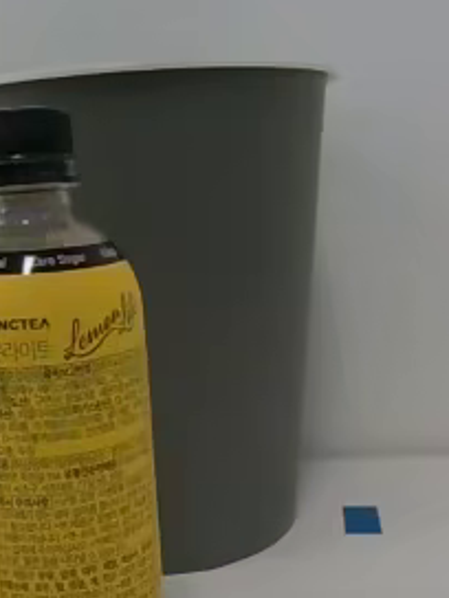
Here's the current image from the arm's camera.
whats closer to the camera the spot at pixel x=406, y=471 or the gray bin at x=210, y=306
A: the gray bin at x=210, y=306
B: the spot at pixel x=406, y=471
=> A: the gray bin at x=210, y=306
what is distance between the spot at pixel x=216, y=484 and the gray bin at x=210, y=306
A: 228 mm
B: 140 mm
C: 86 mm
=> C: 86 mm
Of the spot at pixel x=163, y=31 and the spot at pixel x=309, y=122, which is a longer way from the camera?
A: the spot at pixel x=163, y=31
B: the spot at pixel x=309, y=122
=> A: the spot at pixel x=163, y=31
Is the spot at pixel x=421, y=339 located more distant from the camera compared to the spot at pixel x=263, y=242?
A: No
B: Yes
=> B: Yes
